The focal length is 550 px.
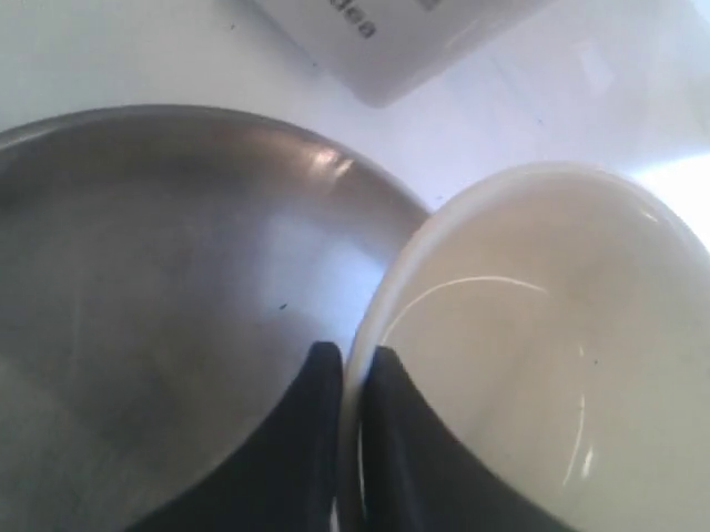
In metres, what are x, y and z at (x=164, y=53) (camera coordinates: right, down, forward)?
(-0.065, -0.065, 0.188)

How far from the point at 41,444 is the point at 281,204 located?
9.8cm

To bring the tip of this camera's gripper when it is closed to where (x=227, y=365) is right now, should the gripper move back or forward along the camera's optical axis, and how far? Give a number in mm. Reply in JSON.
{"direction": "forward", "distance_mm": 46}

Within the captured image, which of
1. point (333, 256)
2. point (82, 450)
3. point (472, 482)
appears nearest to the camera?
point (472, 482)

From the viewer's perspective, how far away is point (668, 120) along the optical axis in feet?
1.28

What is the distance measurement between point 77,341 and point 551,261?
5.24 inches

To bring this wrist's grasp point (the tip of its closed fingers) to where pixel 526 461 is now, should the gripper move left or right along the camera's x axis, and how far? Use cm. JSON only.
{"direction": "right", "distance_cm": 5.0}

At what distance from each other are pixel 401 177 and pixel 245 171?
0.245 feet

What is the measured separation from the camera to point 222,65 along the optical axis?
0.20 m

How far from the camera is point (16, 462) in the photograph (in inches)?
5.21

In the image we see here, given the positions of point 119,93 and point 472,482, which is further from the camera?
point 119,93

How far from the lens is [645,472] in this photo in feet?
0.49

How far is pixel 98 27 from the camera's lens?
178 millimetres

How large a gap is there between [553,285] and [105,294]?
12.9cm

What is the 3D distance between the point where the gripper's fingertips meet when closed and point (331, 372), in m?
0.02

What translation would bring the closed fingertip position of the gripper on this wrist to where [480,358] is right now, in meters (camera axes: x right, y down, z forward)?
(0.037, 0.001, 0.037)

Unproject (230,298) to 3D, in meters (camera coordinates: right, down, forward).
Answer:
(-0.039, 0.017, 0.172)

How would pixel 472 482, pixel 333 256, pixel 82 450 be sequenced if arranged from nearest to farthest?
pixel 472 482
pixel 82 450
pixel 333 256

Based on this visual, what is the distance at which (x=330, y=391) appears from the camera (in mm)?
94

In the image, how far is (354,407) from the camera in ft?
0.34

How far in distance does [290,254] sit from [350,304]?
28mm

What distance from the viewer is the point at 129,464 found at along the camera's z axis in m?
0.14

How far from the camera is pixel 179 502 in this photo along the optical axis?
0.06 metres

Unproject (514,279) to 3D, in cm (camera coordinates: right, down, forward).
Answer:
(4.7, 1.1, 16.1)

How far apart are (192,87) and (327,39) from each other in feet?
0.17
